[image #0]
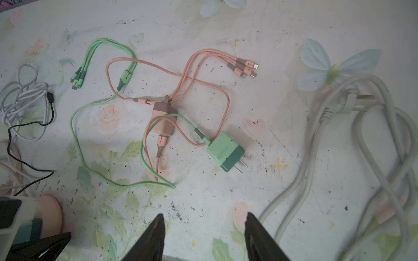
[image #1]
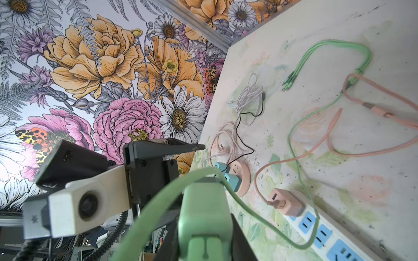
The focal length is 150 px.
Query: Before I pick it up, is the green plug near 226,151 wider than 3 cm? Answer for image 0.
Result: yep
